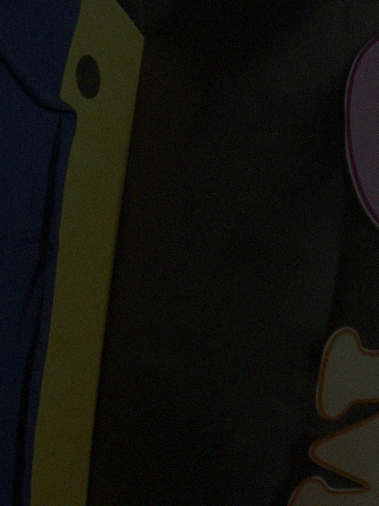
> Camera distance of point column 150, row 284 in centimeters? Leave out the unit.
50.1
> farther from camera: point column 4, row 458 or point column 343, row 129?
point column 343, row 129
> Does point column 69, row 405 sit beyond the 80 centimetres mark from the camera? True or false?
false
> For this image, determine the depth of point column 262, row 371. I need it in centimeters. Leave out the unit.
44.9
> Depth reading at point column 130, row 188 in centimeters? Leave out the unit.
51.5
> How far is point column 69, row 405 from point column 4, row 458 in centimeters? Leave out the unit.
15.1
